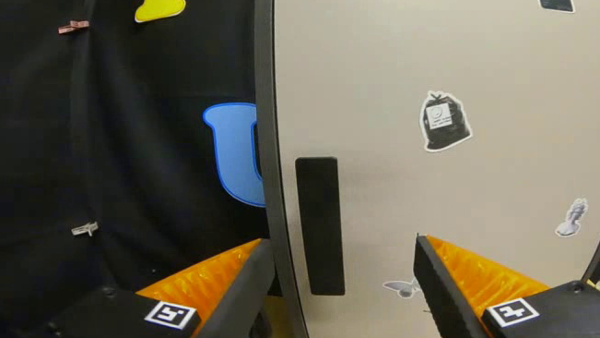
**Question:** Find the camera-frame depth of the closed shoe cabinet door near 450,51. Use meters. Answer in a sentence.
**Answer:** The estimated depth of the closed shoe cabinet door near 450,51 from the camera is 0.177 m.

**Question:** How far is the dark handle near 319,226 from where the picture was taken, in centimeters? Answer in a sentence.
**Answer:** Along the camera's viewing axis, the dark handle near 319,226 is 23.1 cm out.

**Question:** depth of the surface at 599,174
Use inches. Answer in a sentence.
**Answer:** The surface at 599,174 appears at a camera distance of 6.9 in.

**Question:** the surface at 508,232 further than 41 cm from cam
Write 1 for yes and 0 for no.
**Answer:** 0

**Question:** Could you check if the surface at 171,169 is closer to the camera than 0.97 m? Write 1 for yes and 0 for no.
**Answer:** 1

